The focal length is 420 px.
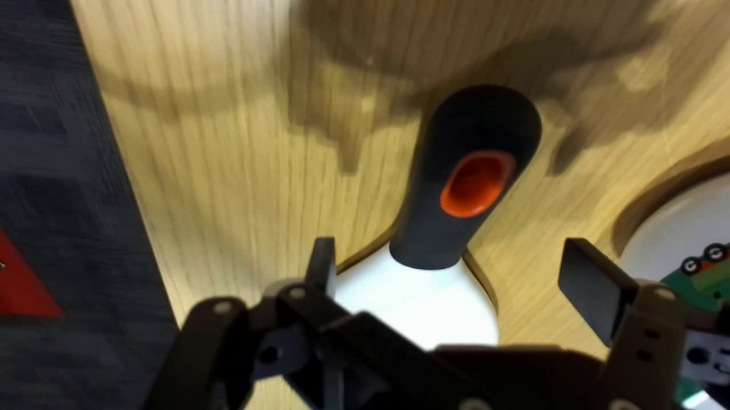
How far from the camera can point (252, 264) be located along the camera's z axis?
236 mm

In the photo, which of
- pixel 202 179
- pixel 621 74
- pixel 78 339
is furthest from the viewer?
pixel 78 339

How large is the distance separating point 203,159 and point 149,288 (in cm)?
165.5

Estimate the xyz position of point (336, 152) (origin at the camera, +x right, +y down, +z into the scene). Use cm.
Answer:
(-1.3, -2.3, 17.8)

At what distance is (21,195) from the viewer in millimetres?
1231

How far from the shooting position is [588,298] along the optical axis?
141 mm

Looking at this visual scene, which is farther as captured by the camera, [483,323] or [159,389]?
[483,323]

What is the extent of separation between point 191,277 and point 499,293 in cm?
19.1

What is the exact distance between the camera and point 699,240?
17.0 centimetres

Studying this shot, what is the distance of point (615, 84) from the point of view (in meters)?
0.161

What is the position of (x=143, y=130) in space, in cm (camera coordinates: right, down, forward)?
(-9.0, -3.0, 16.7)

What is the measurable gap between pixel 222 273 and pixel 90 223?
1.347 metres

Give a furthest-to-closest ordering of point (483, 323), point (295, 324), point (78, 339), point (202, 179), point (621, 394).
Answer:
point (78, 339), point (483, 323), point (202, 179), point (295, 324), point (621, 394)

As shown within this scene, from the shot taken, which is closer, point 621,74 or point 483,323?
point 621,74

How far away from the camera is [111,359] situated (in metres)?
2.039

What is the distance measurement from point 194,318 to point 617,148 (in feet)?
0.591

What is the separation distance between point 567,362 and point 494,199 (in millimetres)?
77

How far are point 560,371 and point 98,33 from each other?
168 millimetres

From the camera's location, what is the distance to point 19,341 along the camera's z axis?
73.90 inches

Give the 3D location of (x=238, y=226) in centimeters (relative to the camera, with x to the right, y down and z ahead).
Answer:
(-6.6, 1.0, 21.1)

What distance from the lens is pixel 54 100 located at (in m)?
1.008

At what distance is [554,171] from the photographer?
0.634ft

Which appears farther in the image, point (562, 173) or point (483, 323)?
point (483, 323)
